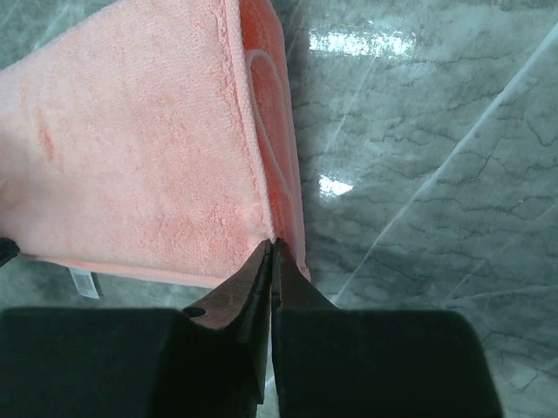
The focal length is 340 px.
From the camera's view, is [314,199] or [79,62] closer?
[314,199]

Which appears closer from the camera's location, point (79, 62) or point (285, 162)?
point (285, 162)

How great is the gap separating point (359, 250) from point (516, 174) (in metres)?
0.06

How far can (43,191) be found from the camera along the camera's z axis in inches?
8.97

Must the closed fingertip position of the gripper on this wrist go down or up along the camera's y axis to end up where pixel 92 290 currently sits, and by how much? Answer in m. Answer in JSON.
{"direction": "down", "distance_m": 0.047}

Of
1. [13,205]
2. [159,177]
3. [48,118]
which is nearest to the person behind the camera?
[159,177]

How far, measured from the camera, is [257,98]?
0.420 feet

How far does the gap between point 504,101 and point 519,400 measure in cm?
11.3

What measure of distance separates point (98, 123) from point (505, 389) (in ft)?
0.74

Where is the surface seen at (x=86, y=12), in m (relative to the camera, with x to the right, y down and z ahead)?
(-0.110, -0.107, 0.187)

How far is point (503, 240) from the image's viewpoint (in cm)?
11.9

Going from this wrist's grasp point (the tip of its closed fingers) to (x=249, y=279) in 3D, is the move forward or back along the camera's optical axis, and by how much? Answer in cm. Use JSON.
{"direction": "back", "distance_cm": 5.1}

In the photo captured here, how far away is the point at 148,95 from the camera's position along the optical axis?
15.7cm

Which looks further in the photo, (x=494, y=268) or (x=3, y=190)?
(x=3, y=190)

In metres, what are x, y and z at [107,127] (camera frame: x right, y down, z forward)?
(-0.094, -0.042, 0.179)

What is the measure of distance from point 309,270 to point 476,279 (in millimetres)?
69

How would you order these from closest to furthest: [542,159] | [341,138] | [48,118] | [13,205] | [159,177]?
[542,159], [341,138], [159,177], [48,118], [13,205]

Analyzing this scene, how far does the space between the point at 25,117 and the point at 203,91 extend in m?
0.15

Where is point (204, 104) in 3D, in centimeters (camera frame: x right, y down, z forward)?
(-3.4, -4.3, 14.3)

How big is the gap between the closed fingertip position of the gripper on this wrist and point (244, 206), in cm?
2.3

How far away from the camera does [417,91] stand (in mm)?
120

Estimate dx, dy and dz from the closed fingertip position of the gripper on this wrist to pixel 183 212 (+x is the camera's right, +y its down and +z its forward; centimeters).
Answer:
(-4.5, -1.6, 2.1)

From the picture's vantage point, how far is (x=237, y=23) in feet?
0.39

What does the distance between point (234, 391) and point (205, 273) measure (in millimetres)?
118

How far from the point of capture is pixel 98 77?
17.0 cm

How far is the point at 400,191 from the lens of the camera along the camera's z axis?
5.19 inches

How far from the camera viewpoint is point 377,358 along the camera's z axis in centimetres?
3.1
